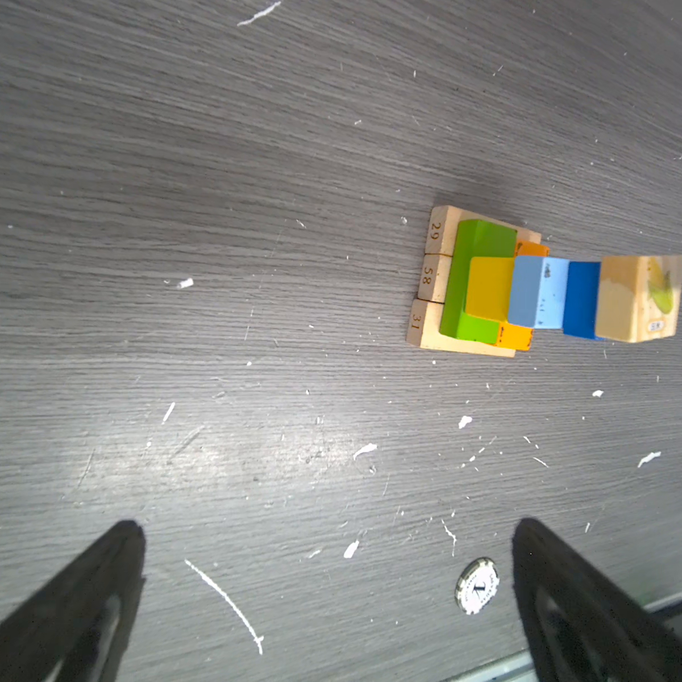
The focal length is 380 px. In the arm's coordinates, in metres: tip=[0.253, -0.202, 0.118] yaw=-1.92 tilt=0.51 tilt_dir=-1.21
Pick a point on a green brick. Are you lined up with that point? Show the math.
Green brick: pixel (486, 237)
Going straight down, the gripper lands at: (232, 406)
Offset right in the image ≈ 0.130 m
Offset up in the image ≈ 0.079 m
Image right, in the arm's axes = (cos(yaw), sin(yaw)) = (cos(-1.92), sin(-1.92)) = (-0.342, -0.940)
Image up, in the arm's axes = (-sin(yaw), cos(yaw)) = (0.940, -0.342)
Move = offset right · image right + offset up · image up = 0.130 · (-0.342, -0.940) + 0.079 · (0.940, -0.342) = (0.030, -0.149) m
New position = tip + move = (0.253, -0.202) + (0.030, -0.149) = (0.283, -0.351) m
Length of the move = √(0.030² + (-0.149)²) = 0.152 m
Lined up (within 0.02 m)? 0.152 ≥ 0.02, so no
